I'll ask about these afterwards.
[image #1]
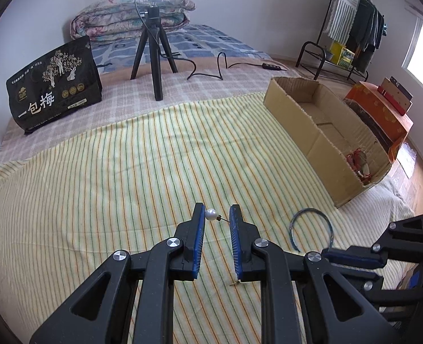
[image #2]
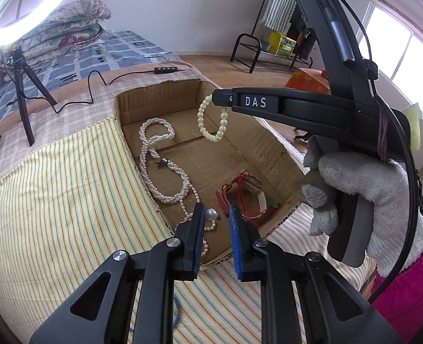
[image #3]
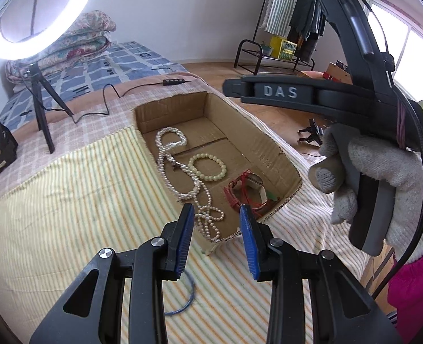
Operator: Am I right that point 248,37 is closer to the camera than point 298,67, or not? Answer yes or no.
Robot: yes
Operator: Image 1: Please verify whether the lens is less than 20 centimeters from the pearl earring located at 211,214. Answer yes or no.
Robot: yes
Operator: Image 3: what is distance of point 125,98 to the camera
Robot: It's 38.7 centimeters away.
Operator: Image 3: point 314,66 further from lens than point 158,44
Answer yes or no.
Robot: yes
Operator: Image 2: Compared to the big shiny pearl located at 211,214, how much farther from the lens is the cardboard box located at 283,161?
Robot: The gap is 9.4 centimeters.
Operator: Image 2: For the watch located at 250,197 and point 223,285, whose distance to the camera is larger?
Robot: The watch located at 250,197 lies farther out.
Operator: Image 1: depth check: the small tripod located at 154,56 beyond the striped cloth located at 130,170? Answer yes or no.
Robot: yes
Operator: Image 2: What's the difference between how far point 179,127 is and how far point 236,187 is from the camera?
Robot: 5.6 centimeters behind.
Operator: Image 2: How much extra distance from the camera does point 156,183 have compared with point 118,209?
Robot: The gap is 2.8 centimeters.
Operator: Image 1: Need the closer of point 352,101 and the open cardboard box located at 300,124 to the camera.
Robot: That's the open cardboard box located at 300,124.
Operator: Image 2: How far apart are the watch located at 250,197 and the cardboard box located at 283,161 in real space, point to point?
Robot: Roughly 6.4 centimeters in a straight line.
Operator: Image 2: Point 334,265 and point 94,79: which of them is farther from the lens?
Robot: Point 94,79 is further away.
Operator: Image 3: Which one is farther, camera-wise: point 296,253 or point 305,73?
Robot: Point 305,73, I'd say.
